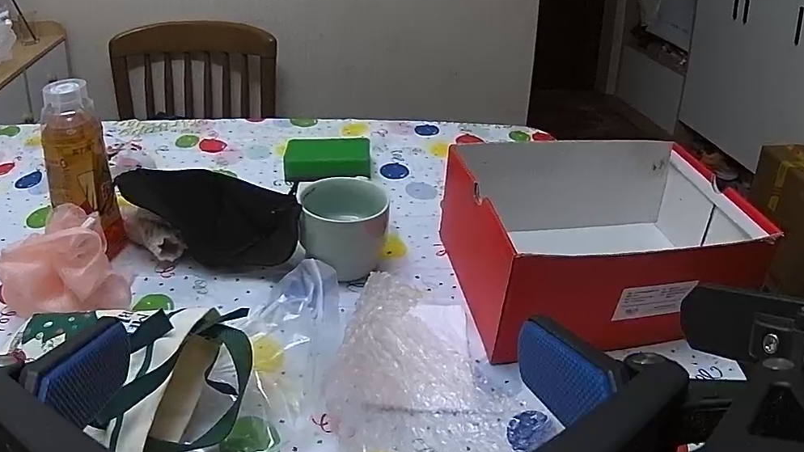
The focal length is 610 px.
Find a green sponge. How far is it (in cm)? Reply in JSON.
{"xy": [327, 158], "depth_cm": 72.2}
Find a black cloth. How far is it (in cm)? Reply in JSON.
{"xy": [214, 213], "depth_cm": 57.9}
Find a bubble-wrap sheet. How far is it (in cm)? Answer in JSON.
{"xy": [404, 359], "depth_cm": 45.2}
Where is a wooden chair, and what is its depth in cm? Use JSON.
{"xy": [186, 71], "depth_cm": 148.0}
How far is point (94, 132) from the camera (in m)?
0.530
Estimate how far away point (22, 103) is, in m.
1.157
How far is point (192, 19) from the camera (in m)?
1.446
